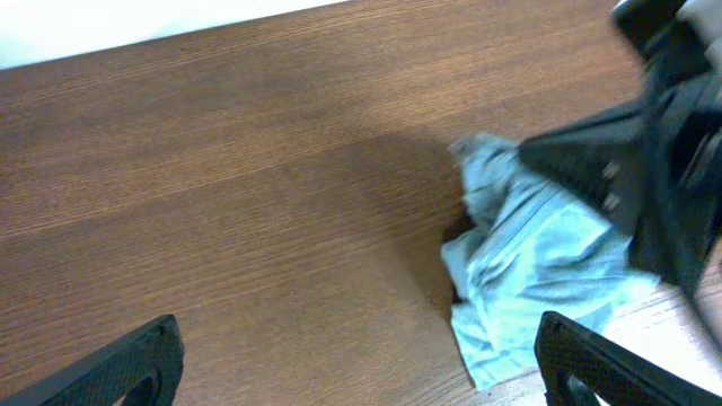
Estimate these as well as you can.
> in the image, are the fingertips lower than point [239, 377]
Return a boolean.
False
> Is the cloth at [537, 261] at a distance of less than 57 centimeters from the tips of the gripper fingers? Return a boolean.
True
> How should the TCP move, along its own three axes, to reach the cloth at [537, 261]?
14.8 centimeters right, 10.6 centimeters down, 18.3 centimeters forward
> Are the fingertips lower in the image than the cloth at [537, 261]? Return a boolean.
True
